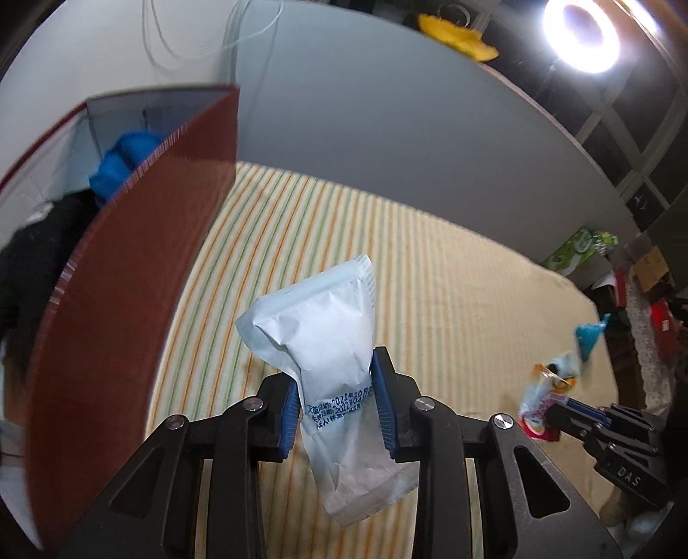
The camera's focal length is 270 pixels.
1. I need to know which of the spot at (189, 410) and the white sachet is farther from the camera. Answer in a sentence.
Of the spot at (189, 410) and the white sachet, the one sitting further away is the spot at (189, 410).
